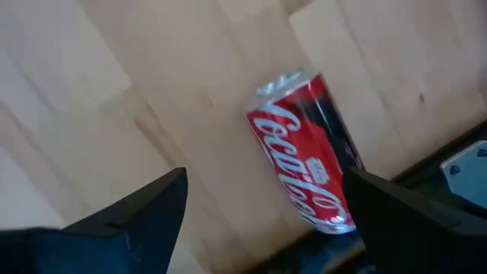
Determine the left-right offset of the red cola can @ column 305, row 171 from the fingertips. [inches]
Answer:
right: 1.4 inches
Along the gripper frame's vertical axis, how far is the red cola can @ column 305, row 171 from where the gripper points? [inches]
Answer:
down: 1.2 inches
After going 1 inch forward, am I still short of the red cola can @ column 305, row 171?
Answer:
yep
